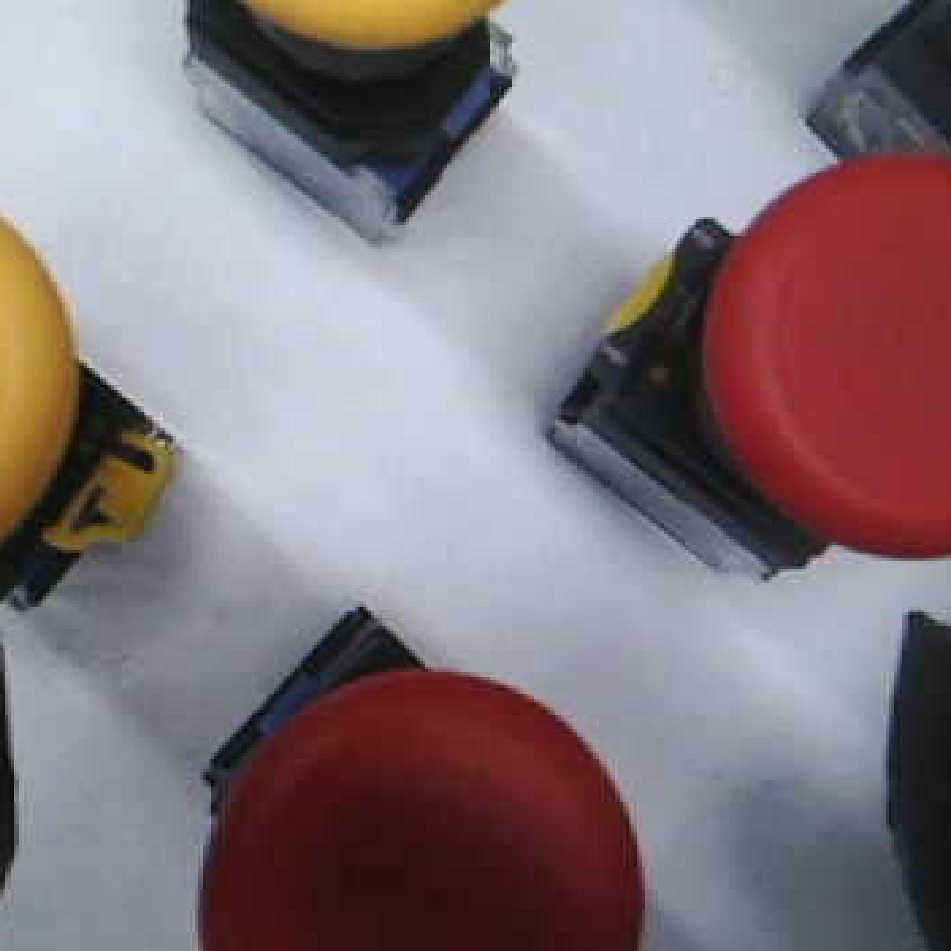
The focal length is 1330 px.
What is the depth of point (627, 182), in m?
0.20
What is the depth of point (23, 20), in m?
0.19
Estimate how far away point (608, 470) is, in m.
0.18
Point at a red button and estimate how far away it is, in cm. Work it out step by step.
Pixel: (421, 890)
Edge pixels: (201, 899), (643, 899)
Span in the image = 643 - 201 = 442 px
Physical span ~ 3.8 cm
Distance from the camera = focal length * physical span / span in the image = 1330 * 3.8 / 442 = 11.4 cm
